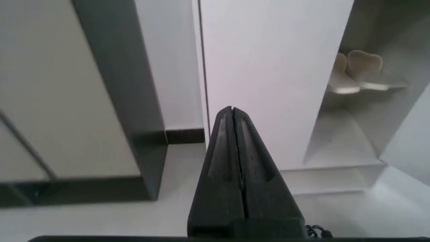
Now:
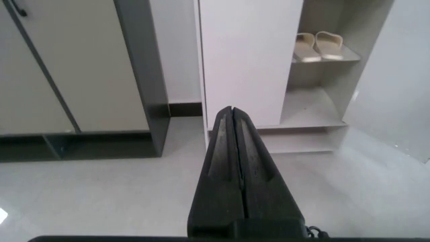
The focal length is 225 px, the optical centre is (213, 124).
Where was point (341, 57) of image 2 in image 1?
[385, 86]
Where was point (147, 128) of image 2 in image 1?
[137, 172]
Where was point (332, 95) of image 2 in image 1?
[363, 124]
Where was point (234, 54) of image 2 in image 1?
[248, 88]
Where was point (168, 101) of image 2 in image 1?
[165, 128]
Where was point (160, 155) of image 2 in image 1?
[155, 197]
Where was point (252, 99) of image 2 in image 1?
[270, 138]
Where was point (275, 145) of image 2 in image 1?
[296, 185]
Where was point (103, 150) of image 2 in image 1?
[87, 194]
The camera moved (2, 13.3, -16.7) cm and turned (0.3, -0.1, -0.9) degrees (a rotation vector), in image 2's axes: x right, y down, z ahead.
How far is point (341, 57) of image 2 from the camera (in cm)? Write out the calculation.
In image 1: (385, 86)
Lens distortion: small
Without the rotation = (385, 86) rotated by (-0.3, 0.1, 0.9) degrees = (386, 90)
Parallax in x = 386 - 341 = 45 px
Pixels from centre = 386 - 213 = 173 px
Depth = (focal length × move right - pixels from centre × move ahead) / parallax = (225 × 2 - 173 × (-16.7)) / 45 = (450 - (-2889.1)) / 45 = 3339.1 / 45 = 74.2 cm
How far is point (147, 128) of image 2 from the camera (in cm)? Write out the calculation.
In image 1: (137, 172)
Lens distortion: small
Without the rotation = (137, 172) rotated by (-0.3, 0.1, 0.9) degrees = (137, 172)
Parallax in y = 172 - 128 = 44 px
Pixels from centre = 172 - 124 = 48 px
Depth = (focal length × move down - pixels from centre × move ahead) / parallax = (225 × 13.3 - 48 × (-16.7)) / 44 = (2992.5 - (-801.6)) / 44 = 3794.1 / 44 = 86.2 cm
